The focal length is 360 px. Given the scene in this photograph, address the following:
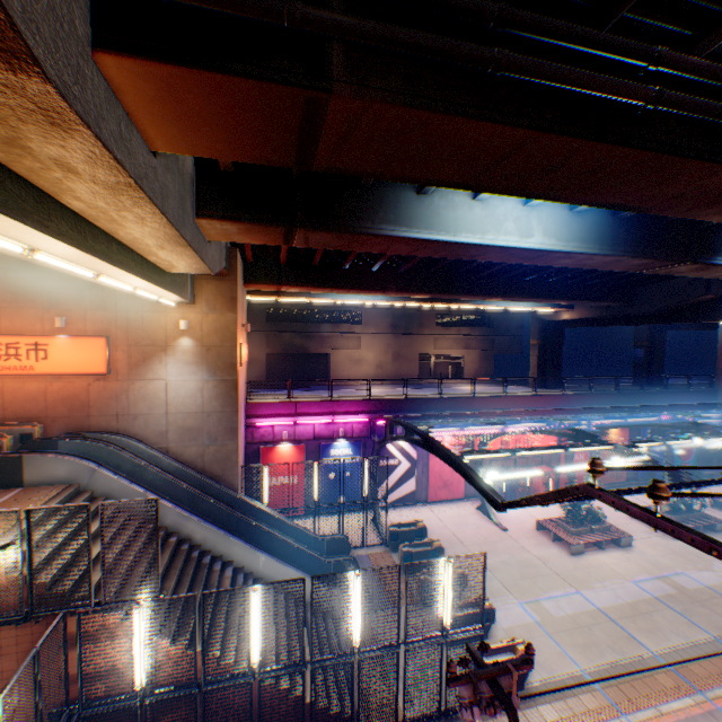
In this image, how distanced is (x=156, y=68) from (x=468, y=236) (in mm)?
8788

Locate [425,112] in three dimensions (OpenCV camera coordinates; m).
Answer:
(0.84, -3.22, 4.68)

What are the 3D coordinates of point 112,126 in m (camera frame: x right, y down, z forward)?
(-2.89, -2.72, 4.19)

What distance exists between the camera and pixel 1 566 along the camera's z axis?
307 inches

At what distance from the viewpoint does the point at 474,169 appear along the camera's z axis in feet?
20.4

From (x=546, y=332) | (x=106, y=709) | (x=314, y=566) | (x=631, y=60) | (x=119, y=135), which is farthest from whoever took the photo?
(x=546, y=332)

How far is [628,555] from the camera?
61.2 ft

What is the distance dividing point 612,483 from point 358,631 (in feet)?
88.3

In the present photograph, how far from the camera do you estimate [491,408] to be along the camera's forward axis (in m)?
25.0

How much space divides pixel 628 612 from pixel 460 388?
22.6m

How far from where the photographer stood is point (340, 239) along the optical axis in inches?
420

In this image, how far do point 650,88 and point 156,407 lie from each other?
59.3 feet

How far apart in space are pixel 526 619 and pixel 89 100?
62.4 ft

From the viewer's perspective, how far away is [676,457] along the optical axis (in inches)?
1154

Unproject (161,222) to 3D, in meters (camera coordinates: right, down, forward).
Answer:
(-3.68, -2.56, 6.68)

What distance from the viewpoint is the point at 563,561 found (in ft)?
59.3

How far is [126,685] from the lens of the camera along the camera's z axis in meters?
8.31

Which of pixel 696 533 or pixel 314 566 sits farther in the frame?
pixel 314 566

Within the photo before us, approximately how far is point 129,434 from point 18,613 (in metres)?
8.69

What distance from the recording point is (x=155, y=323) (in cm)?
1578

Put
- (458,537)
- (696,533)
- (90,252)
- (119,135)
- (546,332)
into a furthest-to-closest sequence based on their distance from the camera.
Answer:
1. (546,332)
2. (458,537)
3. (90,252)
4. (119,135)
5. (696,533)

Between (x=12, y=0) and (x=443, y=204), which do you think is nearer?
(x=12, y=0)

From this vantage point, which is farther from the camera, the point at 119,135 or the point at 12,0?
the point at 119,135
